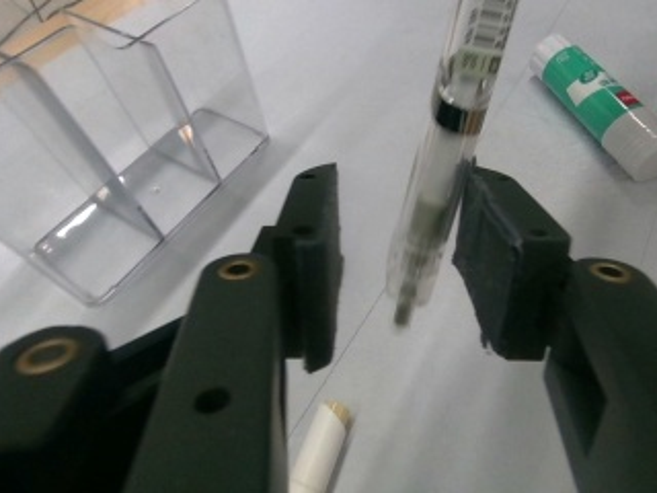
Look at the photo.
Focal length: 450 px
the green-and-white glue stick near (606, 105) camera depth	20.5 centimeters.
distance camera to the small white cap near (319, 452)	14.9 centimeters.
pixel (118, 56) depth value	16.5 centimeters.
